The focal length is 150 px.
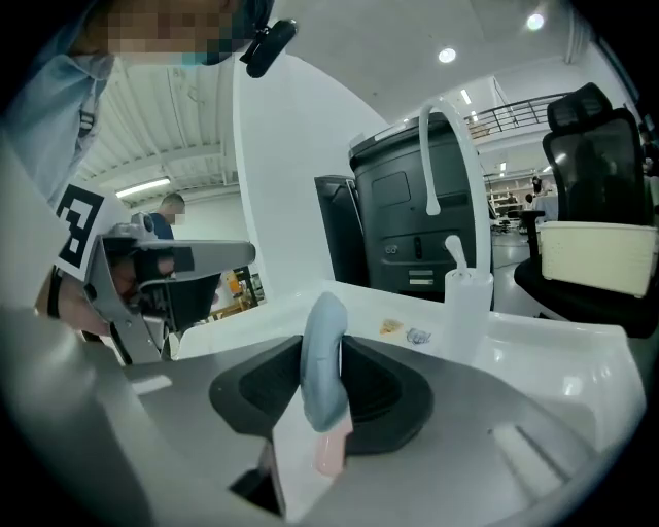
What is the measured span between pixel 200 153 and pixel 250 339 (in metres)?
2.986

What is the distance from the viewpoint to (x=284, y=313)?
40.3 centimetres

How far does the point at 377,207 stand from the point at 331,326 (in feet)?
2.090

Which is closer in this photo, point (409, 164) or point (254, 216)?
point (254, 216)

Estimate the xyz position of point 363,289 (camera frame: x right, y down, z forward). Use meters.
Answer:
(0.091, 0.071, 0.382)

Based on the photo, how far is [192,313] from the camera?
5.12 inches

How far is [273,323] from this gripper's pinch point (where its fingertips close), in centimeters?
32.7

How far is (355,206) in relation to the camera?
3.235 feet

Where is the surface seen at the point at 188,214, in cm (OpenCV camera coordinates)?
(-325.3, -110.1, 285.1)

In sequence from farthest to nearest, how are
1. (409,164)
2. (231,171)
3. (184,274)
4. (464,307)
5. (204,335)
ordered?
(231,171) > (409,164) > (204,335) > (464,307) > (184,274)

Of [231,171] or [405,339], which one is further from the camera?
[231,171]

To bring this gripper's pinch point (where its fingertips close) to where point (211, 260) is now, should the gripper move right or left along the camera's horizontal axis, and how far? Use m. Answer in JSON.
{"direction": "left", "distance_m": 0.091}

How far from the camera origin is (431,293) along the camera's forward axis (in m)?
0.544

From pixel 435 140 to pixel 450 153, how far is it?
0.073 meters

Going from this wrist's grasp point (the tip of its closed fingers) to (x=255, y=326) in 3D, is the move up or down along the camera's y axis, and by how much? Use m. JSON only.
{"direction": "down", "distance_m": 0.116}

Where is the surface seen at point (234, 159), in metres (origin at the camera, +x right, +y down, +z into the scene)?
(-1.576, -1.729, 2.112)

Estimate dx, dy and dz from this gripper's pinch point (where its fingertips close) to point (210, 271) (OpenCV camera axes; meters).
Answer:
(-0.092, -0.045, 0.007)

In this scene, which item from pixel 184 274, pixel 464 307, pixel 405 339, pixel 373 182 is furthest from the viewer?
pixel 373 182

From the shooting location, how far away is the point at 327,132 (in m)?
1.500

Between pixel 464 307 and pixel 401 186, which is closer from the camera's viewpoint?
pixel 464 307

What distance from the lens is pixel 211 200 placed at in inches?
121.58

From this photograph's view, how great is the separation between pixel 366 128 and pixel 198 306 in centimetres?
271.3

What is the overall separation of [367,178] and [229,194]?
3884mm

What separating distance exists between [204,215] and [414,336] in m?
4.330

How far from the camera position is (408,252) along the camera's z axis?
578mm

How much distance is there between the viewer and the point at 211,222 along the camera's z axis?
3.136 m

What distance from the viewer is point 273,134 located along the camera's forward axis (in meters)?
0.421
